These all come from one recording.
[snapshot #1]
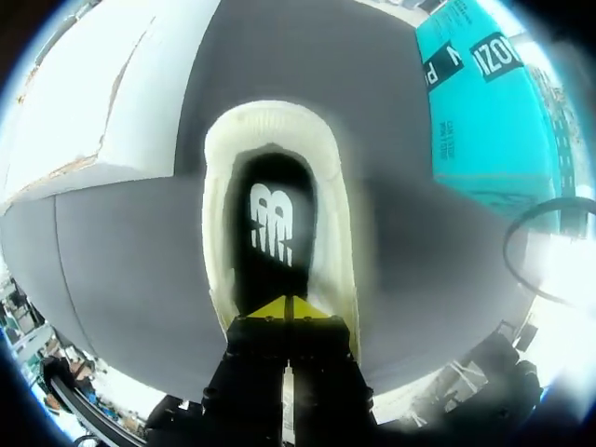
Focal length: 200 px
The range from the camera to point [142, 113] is 9 centimeters.
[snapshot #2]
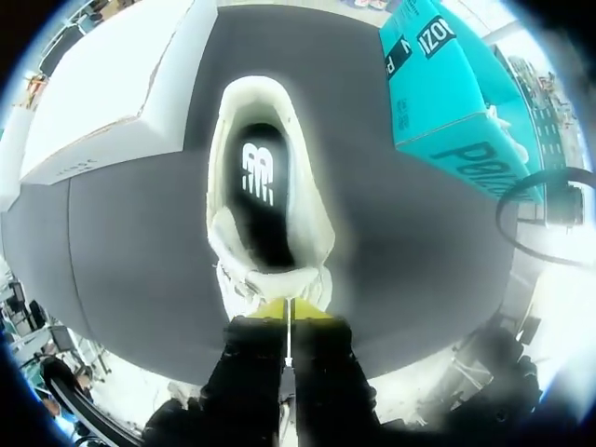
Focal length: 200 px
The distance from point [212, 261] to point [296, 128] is 17 centimeters.
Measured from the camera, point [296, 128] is 13 centimeters away.
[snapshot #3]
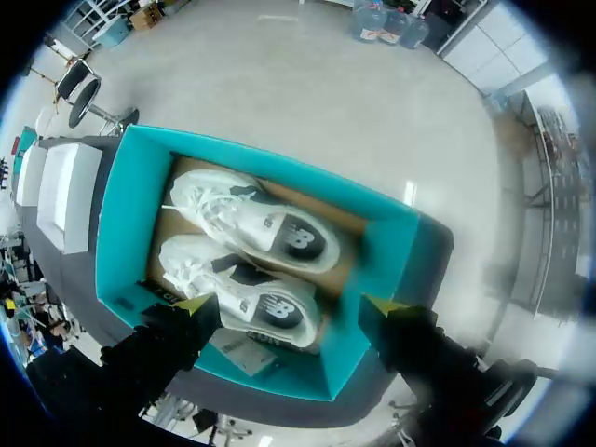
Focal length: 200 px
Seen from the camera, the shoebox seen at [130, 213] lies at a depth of 25 centimeters.
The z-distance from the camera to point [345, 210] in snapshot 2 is 23 centimeters.
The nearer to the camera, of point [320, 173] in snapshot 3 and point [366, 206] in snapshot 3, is point [320, 173] in snapshot 3.
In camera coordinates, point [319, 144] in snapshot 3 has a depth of 34 centimeters.
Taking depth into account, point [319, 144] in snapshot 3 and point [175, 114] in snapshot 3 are 33 centimeters apart.
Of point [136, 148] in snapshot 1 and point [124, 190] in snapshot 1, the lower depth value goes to point [136, 148] in snapshot 1.
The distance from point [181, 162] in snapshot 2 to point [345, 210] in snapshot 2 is 21 centimeters.
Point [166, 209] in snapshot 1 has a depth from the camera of 16 centimeters.
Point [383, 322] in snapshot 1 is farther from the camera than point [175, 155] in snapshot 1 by 5 centimeters.
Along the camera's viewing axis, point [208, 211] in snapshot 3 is 24 centimeters out.
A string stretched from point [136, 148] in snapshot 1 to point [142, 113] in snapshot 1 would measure 3 centimeters.
